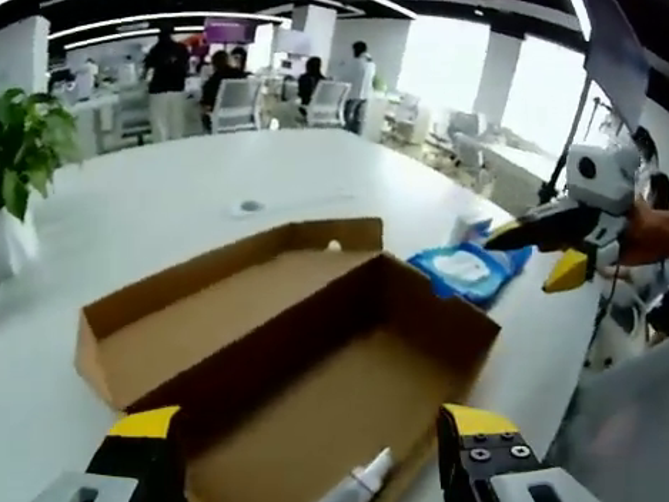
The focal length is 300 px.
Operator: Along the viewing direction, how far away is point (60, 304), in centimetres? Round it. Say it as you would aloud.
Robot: Twenty-seven centimetres.
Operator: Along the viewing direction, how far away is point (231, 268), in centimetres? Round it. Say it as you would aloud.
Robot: Thirty-six centimetres.
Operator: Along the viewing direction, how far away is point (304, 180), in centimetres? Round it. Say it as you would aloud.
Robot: Sixty-nine centimetres.
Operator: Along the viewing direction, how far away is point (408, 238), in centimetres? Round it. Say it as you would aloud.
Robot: Fifty-four centimetres.
